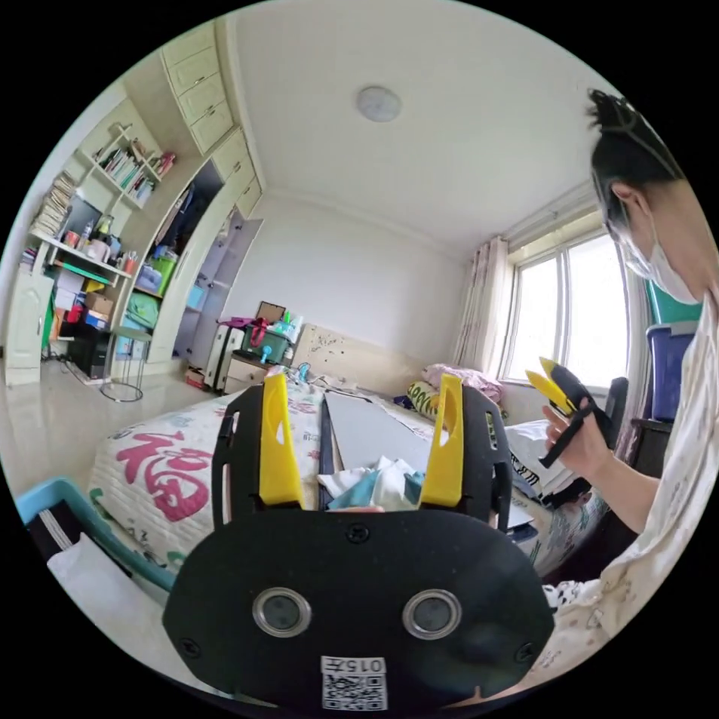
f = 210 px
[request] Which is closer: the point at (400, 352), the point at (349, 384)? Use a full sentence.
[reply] Between the point at (400, 352) and the point at (349, 384), the one that comes first in depth is the point at (349, 384).
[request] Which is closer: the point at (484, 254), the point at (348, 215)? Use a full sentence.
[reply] Between the point at (484, 254) and the point at (348, 215), the one that comes first in depth is the point at (484, 254).
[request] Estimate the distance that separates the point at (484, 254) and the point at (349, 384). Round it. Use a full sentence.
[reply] The segment joining the point at (484, 254) and the point at (349, 384) has a length of 3.5 m.
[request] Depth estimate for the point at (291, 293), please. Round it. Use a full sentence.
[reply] The point at (291, 293) sits 3.7 m from the camera.
